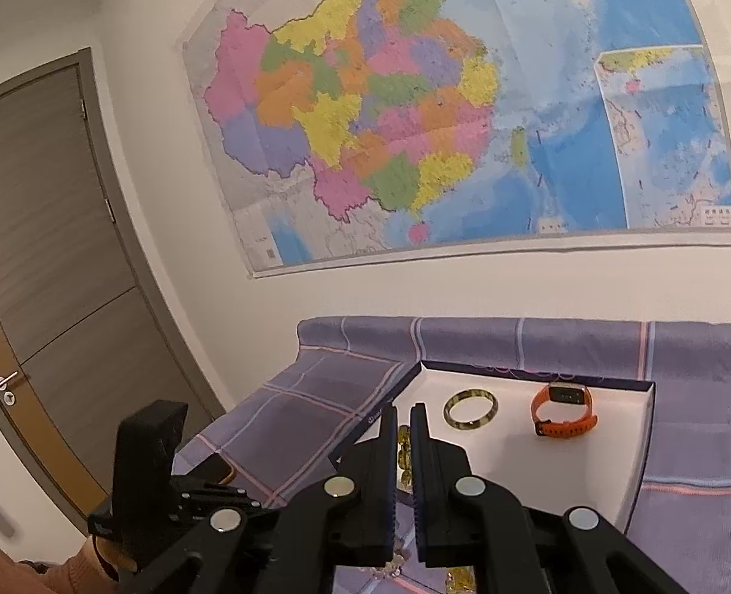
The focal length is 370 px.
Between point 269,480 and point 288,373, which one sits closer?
point 269,480

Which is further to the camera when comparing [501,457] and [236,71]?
[236,71]

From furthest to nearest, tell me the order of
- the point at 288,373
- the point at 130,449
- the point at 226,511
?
the point at 288,373
the point at 130,449
the point at 226,511

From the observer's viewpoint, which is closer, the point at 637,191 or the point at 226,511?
the point at 226,511

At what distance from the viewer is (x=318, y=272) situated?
2.300 feet

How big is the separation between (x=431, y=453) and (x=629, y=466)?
0.277 m

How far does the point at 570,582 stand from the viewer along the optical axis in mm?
45

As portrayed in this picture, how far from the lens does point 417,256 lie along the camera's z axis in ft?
1.735

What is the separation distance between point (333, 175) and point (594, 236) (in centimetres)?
39.2

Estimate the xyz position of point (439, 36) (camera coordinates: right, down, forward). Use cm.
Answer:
(7.7, -31.0, 34.7)

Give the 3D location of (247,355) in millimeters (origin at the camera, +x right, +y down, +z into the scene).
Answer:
(-397, 191, 1172)

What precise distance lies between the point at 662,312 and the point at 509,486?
10.53 inches

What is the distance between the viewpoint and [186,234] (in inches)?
42.06

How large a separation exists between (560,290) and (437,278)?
0.594ft

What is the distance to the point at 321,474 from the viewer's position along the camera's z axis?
0.386 m

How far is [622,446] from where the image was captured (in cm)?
25.3

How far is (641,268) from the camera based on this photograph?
0.323 meters

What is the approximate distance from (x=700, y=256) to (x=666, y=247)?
0.042m

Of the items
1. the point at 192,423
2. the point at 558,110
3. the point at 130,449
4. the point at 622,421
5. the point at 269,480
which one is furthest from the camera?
the point at 192,423

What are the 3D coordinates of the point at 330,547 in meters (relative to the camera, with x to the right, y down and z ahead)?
(-0.008, 0.049, 0.060)

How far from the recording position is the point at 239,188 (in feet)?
2.470

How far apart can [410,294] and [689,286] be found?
0.404 meters

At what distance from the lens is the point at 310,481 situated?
0.379 meters
